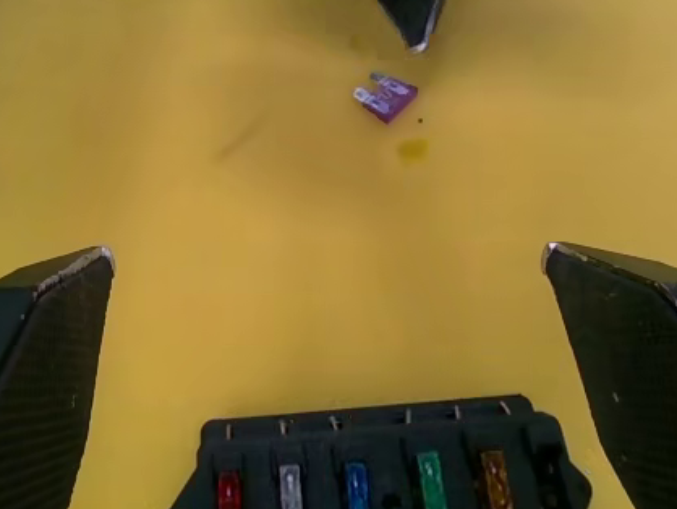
Comparing the surface at [34, 289] with the small black plastic fuse box seen at [386, 504], the object at greater depth is the small black plastic fuse box seen at [386, 504].
The surface at [519, 504] lies at a distance from the small black plastic fuse box seen at [386, 504] of about 3 centimeters.
Measured from the camera, the surface at [203, 183] is 21 centimeters away.
From the surface at [203, 183] to the surface at [34, 289] it is 14 centimeters.
The range from the camera to the surface at [519, 504] is 15 centimeters.
From the viewpoint of this photo, the surface at [342, 402] is 19 centimeters away.
